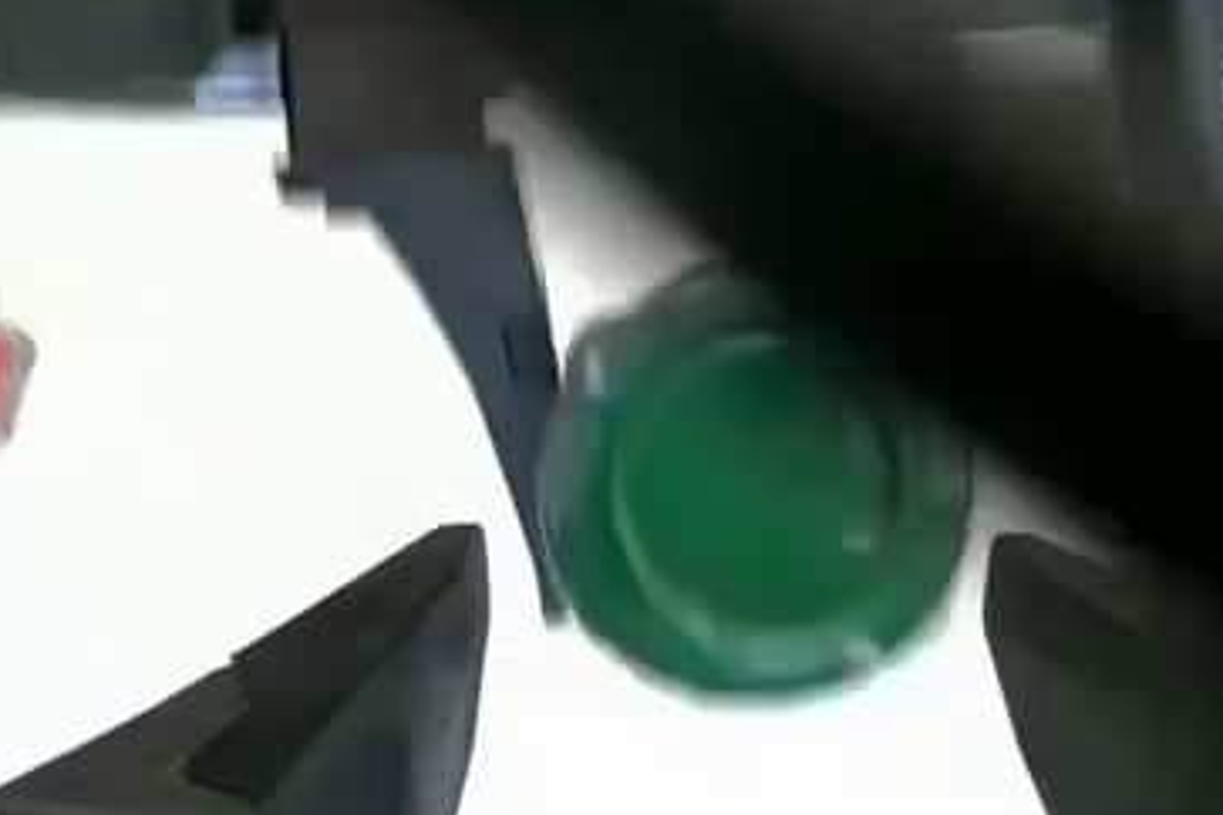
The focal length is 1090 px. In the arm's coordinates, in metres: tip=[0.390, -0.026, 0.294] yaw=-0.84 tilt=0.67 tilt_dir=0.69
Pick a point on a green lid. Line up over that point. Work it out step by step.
Green lid: at (749, 503)
Where the gripper would land: (740, 574)
Gap right in the picture ≈ 0.001 m
Gap up in the picture ≈ 0.007 m
Picture right, in the arm's axes = (cos(yaw), sin(yaw)) = (cos(-0.84), sin(-0.84)) = (0.667, -0.745)
Picture up, in the arm's axes = (-sin(yaw), cos(yaw)) = (0.745, 0.667)
Move = gap right * picture right + gap up * picture up = 0.001 * (0.667, -0.745) + 0.007 * (0.745, 0.667) = (0.006, 0.004) m
Target = tip + move = (0.390, -0.026) + (0.006, 0.004) = (0.396, -0.022) m
Length of the move = sqrt(0.006^2 + 0.004^2) = 0.007 m
Already lined up (within 0.02 m)? 0.007 < 0.02, so yes
